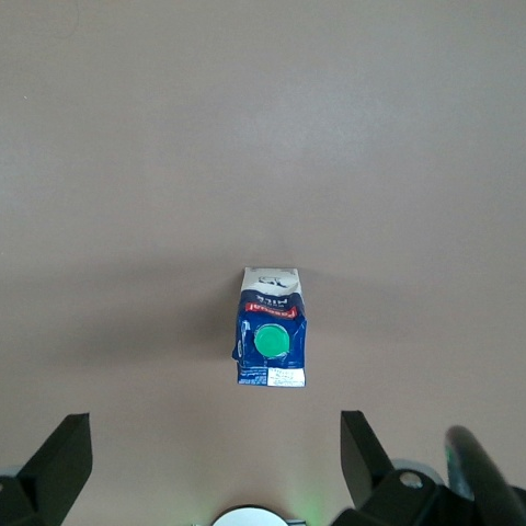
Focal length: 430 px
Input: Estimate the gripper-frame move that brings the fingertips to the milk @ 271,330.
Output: 4.1 cm right, 3.8 cm down and 26.6 cm forward
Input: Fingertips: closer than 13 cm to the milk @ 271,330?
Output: no
